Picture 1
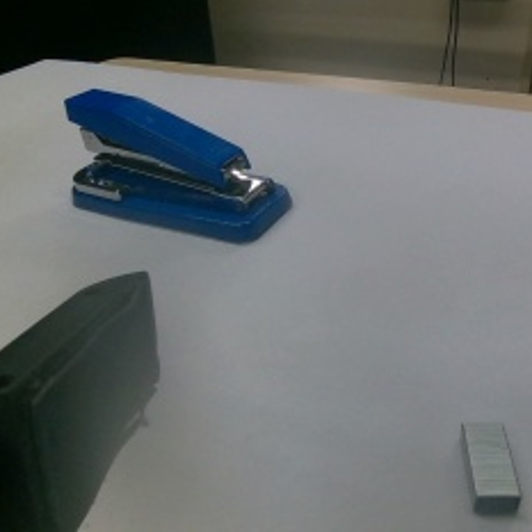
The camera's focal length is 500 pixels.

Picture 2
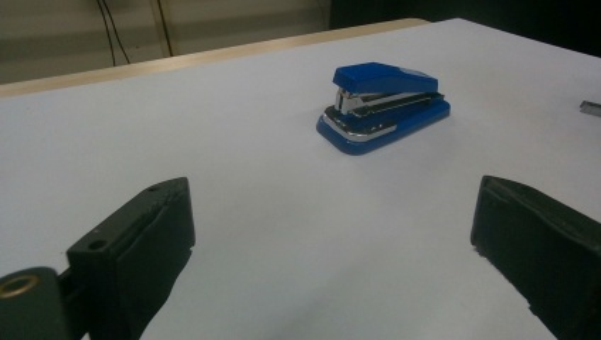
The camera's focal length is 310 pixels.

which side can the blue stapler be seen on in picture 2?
Right

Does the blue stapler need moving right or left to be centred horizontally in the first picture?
Right

